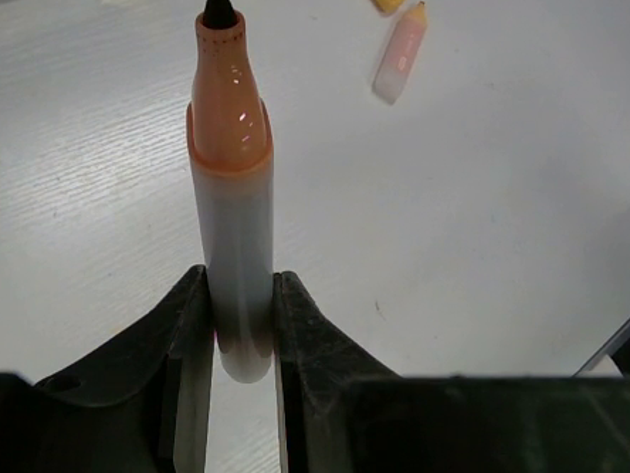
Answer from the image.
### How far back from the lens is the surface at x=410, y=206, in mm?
It's roughly 423 millimetres from the lens.

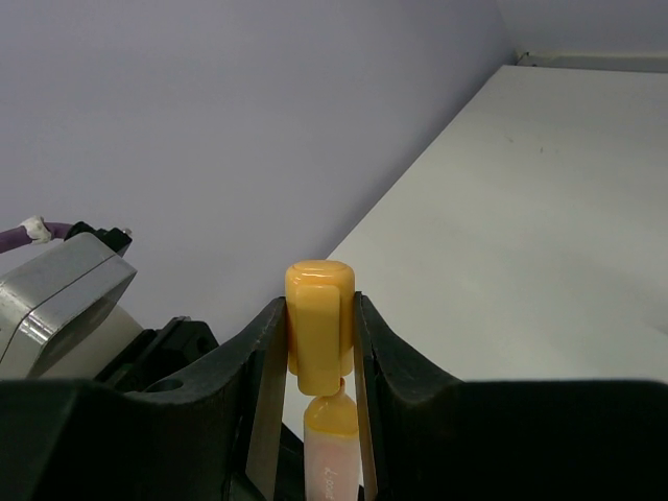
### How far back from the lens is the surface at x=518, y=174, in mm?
It's roughly 505 millimetres from the lens.

